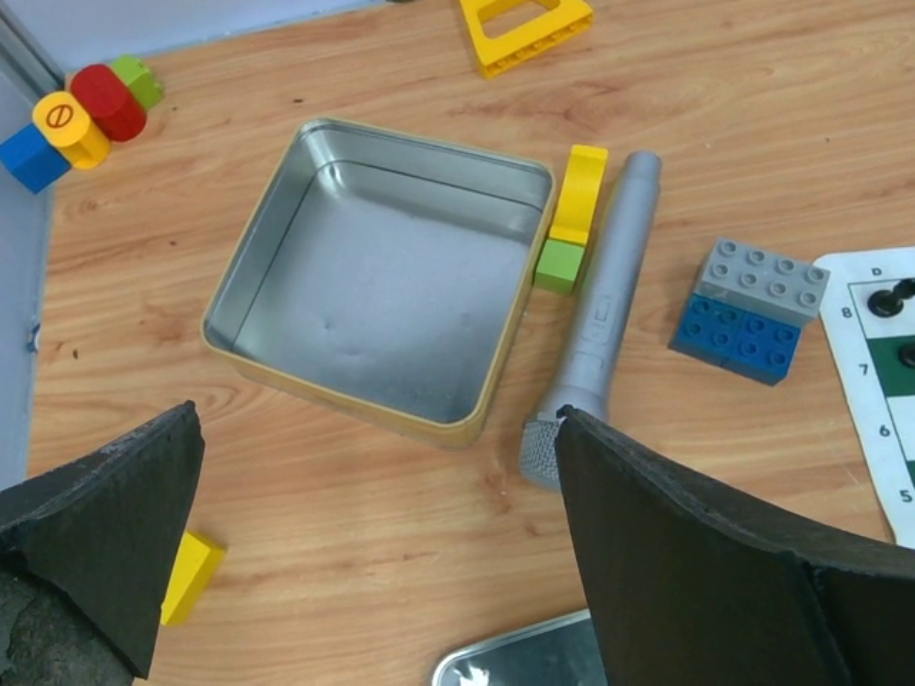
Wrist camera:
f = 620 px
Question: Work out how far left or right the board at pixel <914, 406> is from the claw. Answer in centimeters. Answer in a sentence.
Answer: Relative to the jaws, the side-to-side position of the board at pixel <914, 406> is 30.7 cm to the right.

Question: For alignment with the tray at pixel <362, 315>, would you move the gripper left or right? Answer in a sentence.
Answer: The tray at pixel <362, 315> lies to the gripper's left.

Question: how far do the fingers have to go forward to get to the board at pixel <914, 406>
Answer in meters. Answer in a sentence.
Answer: In the pointing direction, the distance still to close between the jaws and the board at pixel <914, 406> is 0.117 m.

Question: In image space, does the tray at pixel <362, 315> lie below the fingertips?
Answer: No.

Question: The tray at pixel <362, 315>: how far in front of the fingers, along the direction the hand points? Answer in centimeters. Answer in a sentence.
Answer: The remaining forward travel before the fingers are even with the tray at pixel <362, 315> is 20.7 cm.

